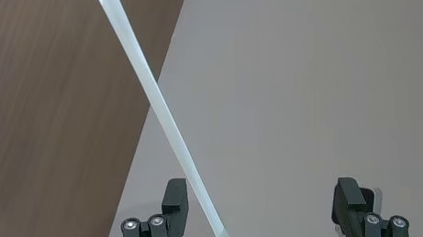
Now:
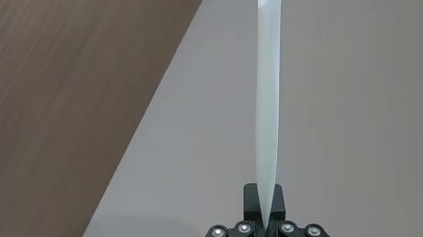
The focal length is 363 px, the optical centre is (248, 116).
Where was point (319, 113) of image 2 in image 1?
[312, 80]
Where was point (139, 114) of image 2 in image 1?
[144, 108]
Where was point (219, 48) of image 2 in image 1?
[210, 35]
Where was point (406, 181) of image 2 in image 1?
[404, 133]
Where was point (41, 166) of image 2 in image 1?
[59, 166]
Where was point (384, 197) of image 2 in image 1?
[384, 151]
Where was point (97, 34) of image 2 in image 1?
[88, 38]
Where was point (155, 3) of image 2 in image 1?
[139, 1]
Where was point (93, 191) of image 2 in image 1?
[113, 185]
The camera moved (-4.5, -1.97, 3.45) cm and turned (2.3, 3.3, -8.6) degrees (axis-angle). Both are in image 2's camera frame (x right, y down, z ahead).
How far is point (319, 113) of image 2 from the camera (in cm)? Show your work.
Match in image 1: (312, 80)
Lens distortion: small
Without the rotation = (312, 80) rotated by (-2.3, -3.3, 8.6) degrees = (294, 103)
Shift in x = 294 - 319 = -25 px
Pixels from centre = 294 - 248 = 46 px
Depth = (focal length * move right - pixels from centre * move ahead) / shift = (363 * (-4.5) - 46 * 3.45) / (-25) = (-1633.5 - 158.7) / (-25) = -1792.2 / (-25) = 71.7 cm
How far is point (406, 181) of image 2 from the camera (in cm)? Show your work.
Match in image 1: (404, 133)
Lens distortion: small
Without the rotation = (404, 133) rotated by (-2.3, -3.3, 8.6) degrees = (375, 168)
Shift in x = 375 - 406 = -31 px
Pixels from centre = 375 - 248 = 127 px
Depth = (focal length * move right - pixels from centre * move ahead) / shift = (363 * (-4.5) - 127 * 3.45) / (-31) = (-1633.5 - 438.15) / (-31) = -2071.65 / (-31) = 66.8 cm
